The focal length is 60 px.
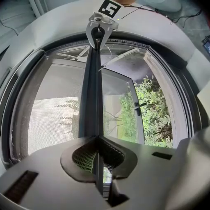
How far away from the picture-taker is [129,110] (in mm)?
511

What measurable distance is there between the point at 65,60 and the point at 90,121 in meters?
0.504

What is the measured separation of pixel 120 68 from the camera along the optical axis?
0.582m

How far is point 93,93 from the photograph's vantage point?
5.07 inches

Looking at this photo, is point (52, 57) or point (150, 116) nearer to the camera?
point (52, 57)

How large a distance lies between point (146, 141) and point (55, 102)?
2.663 feet

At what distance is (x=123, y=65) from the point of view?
0.556 meters

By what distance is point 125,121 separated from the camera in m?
0.461

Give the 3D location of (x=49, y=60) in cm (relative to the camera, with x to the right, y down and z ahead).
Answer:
(-40.3, -33.6, 29.6)

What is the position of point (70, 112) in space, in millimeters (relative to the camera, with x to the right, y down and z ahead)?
(-184, 39, 301)

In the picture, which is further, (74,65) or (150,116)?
(150,116)

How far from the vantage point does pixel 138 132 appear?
0.464 meters

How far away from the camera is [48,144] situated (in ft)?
0.649

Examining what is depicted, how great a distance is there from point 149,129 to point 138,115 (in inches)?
7.69

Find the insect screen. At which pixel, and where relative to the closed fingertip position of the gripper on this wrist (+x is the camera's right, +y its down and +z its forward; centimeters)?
(54, 119), offset (-25.0, 2.1, 14.1)

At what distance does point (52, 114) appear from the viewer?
0.830 ft

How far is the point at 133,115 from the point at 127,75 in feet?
1.541

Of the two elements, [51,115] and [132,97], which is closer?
[51,115]
